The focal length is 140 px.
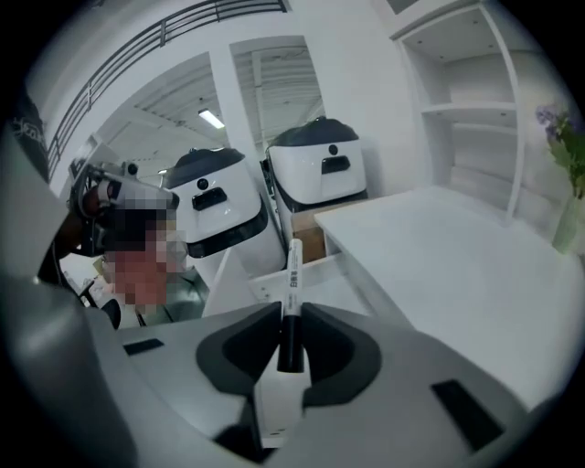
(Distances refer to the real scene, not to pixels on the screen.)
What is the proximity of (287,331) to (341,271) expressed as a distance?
32.1 cm

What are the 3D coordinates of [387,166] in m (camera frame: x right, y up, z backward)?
(0.569, 0.417, -0.696)

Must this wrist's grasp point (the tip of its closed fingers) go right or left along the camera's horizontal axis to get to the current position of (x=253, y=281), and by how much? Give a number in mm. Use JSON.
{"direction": "left", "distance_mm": 100}

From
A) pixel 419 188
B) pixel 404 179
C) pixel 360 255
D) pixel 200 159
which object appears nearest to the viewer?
pixel 360 255

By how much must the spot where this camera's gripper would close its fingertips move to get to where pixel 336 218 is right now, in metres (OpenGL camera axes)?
(0.102, 0.091, -0.188)

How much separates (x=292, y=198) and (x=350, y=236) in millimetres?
555

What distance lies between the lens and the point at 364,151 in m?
0.84

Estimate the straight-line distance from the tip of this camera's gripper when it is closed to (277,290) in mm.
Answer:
284

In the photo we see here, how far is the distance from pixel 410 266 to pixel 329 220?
0.587ft

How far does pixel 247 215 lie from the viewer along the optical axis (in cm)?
71.2

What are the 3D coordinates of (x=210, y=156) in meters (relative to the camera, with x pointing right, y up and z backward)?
(-0.390, 0.368, -0.537)

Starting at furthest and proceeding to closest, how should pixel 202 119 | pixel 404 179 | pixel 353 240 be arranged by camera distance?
pixel 202 119
pixel 404 179
pixel 353 240

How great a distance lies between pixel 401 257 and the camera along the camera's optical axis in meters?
0.16

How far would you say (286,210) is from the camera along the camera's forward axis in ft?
2.62

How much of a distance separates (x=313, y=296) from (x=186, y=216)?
67.3 cm

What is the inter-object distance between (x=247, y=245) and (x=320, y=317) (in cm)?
73.4

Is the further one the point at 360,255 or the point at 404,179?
the point at 404,179

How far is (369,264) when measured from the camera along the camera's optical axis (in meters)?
0.16

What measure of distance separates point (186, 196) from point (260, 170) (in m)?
0.85

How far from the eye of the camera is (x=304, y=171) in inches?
25.36

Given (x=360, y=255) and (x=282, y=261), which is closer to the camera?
(x=360, y=255)

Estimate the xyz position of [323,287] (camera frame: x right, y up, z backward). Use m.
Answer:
(0.083, -0.149, -0.373)

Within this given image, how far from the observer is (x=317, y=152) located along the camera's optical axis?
602 millimetres

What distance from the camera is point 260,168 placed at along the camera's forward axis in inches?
48.77

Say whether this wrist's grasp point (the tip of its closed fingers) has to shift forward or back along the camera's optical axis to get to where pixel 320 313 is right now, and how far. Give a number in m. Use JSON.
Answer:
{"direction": "back", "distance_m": 0.018}

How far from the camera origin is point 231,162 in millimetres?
601

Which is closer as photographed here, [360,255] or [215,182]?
[360,255]
